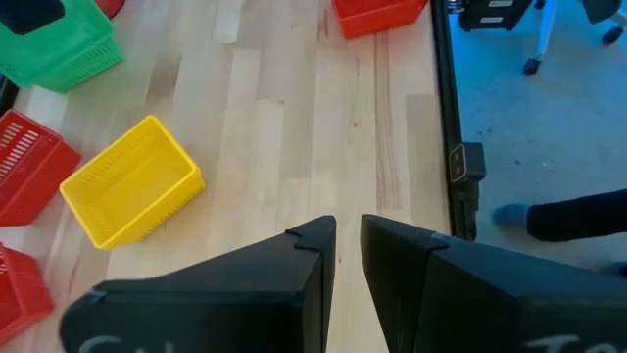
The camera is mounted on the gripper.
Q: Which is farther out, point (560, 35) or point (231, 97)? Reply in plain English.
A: point (560, 35)
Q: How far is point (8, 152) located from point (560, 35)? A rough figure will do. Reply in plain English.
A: About 2041 mm, straight-line.
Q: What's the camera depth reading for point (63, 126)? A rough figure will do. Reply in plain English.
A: 529 mm, roughly.
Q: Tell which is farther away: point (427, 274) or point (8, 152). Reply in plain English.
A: It's point (8, 152).
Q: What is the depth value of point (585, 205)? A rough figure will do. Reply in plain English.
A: It's roughly 1001 mm from the lens.
